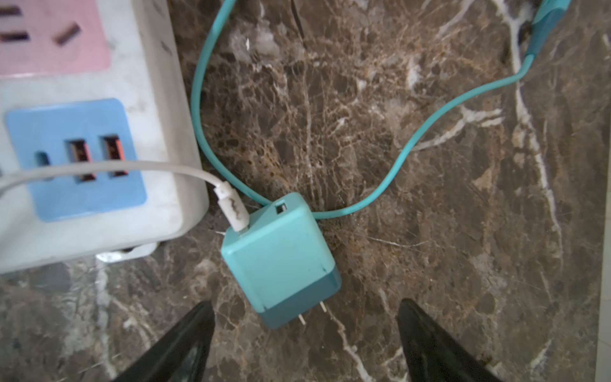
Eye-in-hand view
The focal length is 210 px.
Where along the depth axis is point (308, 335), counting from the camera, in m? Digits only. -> 0.130
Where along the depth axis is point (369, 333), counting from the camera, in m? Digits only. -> 0.138
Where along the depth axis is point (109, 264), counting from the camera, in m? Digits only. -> 0.104
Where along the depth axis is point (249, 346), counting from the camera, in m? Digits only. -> 0.124
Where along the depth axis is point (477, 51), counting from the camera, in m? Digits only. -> 0.124
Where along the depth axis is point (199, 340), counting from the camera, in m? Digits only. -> 0.084
